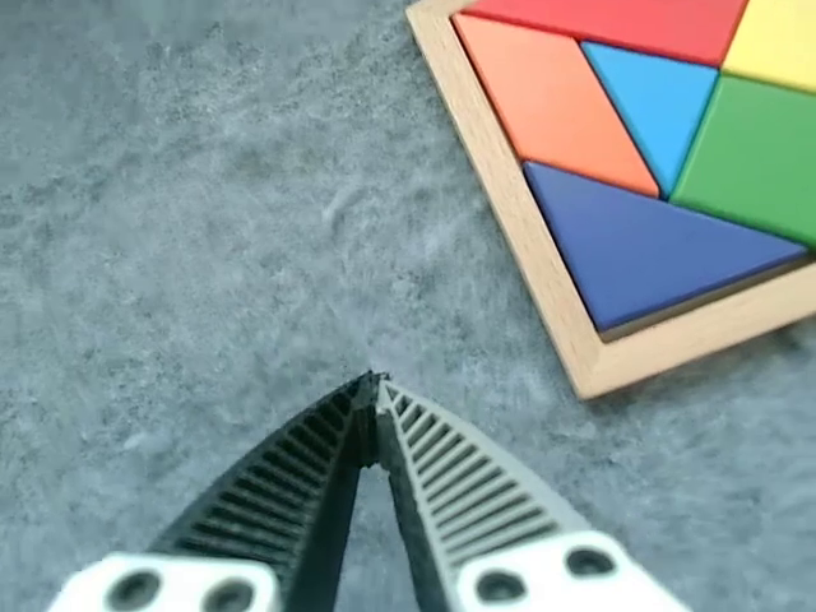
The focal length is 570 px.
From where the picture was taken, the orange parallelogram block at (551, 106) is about 15 centimetres away.
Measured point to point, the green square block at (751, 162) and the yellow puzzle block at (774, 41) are 3 centimetres apart.
